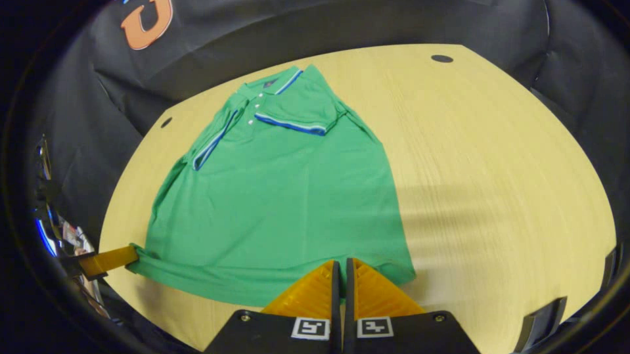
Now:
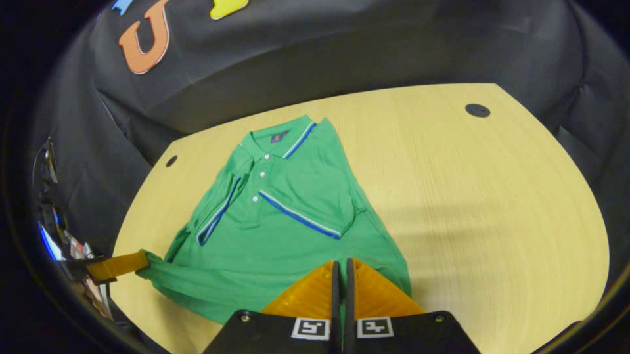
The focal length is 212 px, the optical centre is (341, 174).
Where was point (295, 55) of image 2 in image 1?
[285, 22]
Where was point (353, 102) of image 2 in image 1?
[335, 58]
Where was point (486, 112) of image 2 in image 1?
[453, 61]
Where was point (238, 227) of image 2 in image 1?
[235, 147]
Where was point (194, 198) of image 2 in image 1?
[192, 140]
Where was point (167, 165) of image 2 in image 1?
[162, 126]
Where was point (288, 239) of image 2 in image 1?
[281, 145]
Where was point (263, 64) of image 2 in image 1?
[257, 30]
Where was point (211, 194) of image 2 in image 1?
[210, 130]
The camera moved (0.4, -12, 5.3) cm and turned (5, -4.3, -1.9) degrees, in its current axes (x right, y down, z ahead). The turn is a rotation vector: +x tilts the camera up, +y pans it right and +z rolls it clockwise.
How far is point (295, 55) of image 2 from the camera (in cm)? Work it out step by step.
Same point in image 1: (285, 22)
Lens distortion: too large to triangulate
Estimated depth ≈ 42.1 cm
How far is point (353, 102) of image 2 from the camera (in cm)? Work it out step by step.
Same point in image 1: (335, 58)
Lens distortion: too large to triangulate
Estimated depth ≈ 47.9 cm
